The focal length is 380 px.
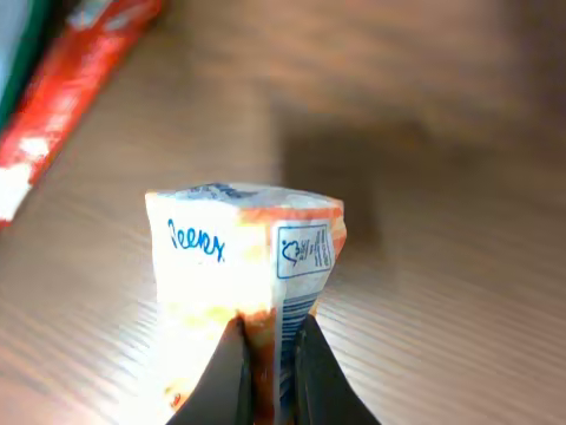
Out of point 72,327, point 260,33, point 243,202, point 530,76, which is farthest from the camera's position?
point 72,327

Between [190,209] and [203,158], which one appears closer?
[190,209]

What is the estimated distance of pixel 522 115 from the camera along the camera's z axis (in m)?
0.154

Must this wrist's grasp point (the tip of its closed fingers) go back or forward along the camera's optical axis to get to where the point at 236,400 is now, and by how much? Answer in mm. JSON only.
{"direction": "back", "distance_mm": 41}

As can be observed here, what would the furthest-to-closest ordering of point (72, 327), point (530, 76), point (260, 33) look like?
point (72, 327) > point (260, 33) > point (530, 76)

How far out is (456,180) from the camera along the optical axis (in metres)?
0.159

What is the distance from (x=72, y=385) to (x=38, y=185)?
0.107m

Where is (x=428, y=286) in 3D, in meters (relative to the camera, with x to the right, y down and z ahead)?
(0.060, 0.031, 0.162)

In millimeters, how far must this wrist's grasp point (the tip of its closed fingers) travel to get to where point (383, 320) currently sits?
86

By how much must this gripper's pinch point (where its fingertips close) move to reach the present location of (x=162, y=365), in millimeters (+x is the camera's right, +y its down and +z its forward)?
(-55, 41, 91)

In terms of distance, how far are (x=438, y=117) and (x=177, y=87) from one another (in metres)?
0.119

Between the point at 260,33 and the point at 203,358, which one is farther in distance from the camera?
the point at 260,33

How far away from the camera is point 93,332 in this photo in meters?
0.193

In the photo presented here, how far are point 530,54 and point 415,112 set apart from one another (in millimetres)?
47

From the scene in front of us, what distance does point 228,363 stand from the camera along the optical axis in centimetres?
6.5

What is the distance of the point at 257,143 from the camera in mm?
175

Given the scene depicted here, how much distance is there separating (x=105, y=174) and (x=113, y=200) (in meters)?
0.014

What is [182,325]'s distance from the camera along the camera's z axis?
0.318 ft

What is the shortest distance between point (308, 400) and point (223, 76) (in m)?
0.153

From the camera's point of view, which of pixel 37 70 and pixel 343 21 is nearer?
pixel 343 21

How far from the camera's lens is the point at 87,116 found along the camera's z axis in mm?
191

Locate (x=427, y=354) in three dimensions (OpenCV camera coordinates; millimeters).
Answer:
(60, 60, 163)

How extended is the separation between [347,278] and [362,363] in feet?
0.123

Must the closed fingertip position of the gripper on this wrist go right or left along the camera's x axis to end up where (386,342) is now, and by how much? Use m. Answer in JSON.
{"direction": "right", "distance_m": 0.048}

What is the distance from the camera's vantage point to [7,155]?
7.43 inches

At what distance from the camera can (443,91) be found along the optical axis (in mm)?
159

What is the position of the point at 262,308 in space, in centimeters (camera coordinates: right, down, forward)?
(-0.4, 2.0, 7.9)
